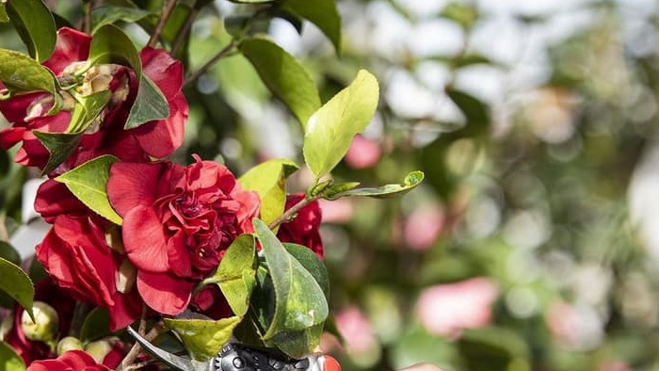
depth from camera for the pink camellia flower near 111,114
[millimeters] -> 765 millimeters
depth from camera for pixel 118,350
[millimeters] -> 804 millimeters
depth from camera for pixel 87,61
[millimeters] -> 752 millimeters
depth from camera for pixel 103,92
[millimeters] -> 742 millimeters
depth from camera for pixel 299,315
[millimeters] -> 725 millimeters
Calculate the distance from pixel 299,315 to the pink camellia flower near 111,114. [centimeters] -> 14.1 centimeters
